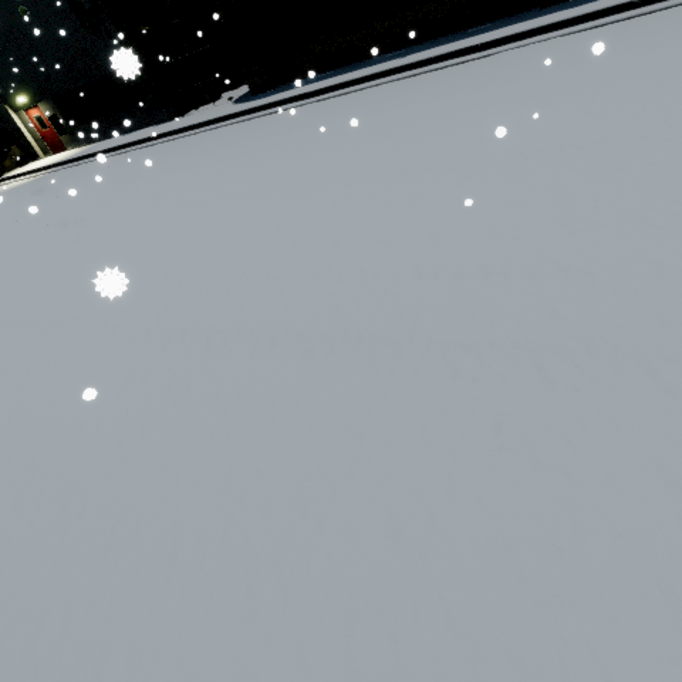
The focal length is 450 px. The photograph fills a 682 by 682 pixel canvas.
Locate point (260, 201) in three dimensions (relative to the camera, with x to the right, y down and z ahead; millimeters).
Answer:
(-1416, -2468, 7816)

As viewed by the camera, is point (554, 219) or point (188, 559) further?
point (554, 219)

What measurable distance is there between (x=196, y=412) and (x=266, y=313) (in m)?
1.36

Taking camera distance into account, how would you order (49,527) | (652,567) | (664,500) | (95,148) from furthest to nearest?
(95,148) → (49,527) → (664,500) → (652,567)

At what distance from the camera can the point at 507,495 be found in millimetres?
2573

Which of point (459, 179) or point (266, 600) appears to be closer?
point (266, 600)

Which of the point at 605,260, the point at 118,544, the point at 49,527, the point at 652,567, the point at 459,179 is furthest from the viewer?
the point at 459,179

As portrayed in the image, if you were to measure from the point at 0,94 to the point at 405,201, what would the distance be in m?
26.9

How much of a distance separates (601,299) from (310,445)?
2448mm

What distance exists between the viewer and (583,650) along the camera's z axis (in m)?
1.99

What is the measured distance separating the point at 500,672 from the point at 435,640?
0.95 feet

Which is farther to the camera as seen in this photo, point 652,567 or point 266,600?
point 266,600

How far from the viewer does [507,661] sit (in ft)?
6.69

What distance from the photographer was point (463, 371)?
3365mm

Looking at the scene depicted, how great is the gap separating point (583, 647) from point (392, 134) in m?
8.20

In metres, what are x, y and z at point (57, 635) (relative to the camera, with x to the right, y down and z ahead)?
(-1.70, 1.76, 2.76)

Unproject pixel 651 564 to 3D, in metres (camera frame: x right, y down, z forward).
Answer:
(1.40, 1.00, 2.14)

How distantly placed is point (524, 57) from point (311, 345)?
363 inches

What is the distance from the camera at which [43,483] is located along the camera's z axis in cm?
386

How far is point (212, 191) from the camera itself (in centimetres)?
930

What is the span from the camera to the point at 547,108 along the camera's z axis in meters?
6.87

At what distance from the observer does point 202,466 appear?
345cm

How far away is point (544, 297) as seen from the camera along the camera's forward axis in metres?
3.70
